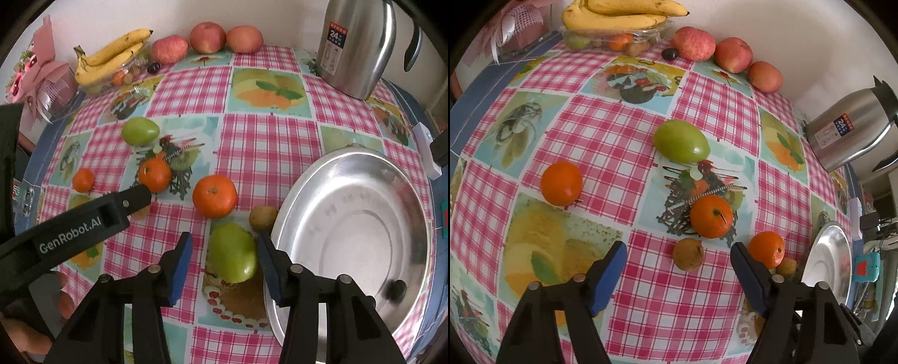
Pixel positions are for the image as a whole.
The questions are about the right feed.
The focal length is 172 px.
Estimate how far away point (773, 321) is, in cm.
4.8
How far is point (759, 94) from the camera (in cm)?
26.4
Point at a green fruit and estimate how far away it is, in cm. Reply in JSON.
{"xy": [681, 141], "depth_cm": 13.9}
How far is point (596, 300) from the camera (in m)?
0.061
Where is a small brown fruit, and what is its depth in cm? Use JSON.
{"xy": [688, 254], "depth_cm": 12.3}
